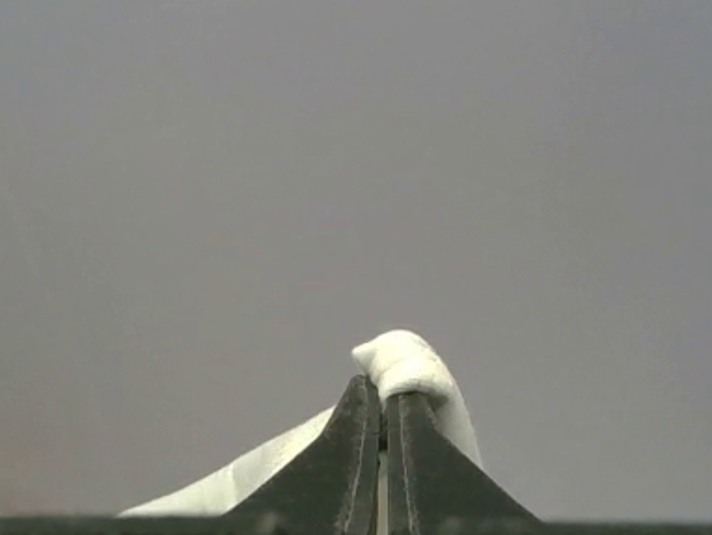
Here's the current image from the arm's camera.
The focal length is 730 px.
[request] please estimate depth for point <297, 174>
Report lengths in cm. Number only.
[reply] 62.1
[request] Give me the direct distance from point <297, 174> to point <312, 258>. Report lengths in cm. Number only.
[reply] 7.9
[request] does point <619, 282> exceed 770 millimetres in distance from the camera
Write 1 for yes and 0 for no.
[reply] 0
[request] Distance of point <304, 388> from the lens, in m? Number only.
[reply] 0.729
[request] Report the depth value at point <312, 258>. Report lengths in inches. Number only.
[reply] 25.9
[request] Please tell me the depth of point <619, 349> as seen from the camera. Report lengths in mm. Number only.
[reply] 636
